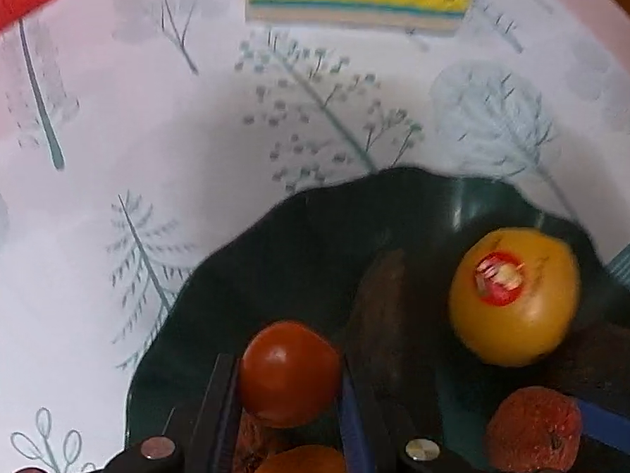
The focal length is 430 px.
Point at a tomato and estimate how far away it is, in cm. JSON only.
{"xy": [290, 371], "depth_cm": 10.5}
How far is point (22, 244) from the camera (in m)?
0.187
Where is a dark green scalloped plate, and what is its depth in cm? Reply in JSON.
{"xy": [298, 266], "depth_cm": 16.8}
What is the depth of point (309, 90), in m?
0.219
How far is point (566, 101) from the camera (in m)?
0.228
